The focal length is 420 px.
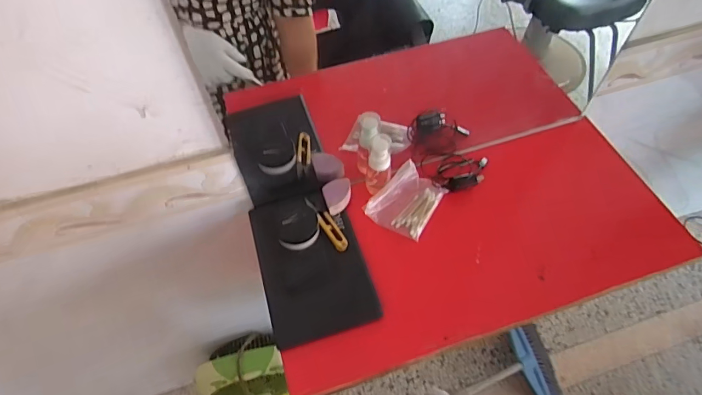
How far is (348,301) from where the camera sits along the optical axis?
58.9cm

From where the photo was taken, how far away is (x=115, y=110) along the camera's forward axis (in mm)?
474

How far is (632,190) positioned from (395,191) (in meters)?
0.395

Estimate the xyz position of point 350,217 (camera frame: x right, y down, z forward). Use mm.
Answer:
(-1, 31, 658)

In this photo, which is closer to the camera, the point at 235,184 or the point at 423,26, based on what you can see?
the point at 235,184

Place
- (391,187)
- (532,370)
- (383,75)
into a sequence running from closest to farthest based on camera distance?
(391,187)
(383,75)
(532,370)

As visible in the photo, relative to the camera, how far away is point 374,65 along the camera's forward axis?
815mm

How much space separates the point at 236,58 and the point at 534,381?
3.895ft

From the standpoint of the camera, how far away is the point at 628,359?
1.279m

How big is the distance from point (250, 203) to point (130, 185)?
170 mm

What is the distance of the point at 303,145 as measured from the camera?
73.3 centimetres

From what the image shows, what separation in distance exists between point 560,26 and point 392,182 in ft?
4.685

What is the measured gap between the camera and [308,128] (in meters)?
0.763

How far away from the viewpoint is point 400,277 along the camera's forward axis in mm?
606

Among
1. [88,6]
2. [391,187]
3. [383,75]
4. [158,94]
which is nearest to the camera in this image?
[88,6]

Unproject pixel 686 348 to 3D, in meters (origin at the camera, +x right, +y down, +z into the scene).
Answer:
(1.014, 0.456, 1.263)

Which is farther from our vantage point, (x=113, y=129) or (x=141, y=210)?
(x=141, y=210)

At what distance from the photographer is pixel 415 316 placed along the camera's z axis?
0.581m

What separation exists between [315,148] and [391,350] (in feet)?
1.194

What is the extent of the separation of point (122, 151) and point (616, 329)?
4.929ft

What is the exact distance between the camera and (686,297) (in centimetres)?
134.7

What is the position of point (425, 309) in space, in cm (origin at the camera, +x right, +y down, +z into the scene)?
(10.5, 15.8, 59.2)

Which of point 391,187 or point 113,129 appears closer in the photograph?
point 113,129
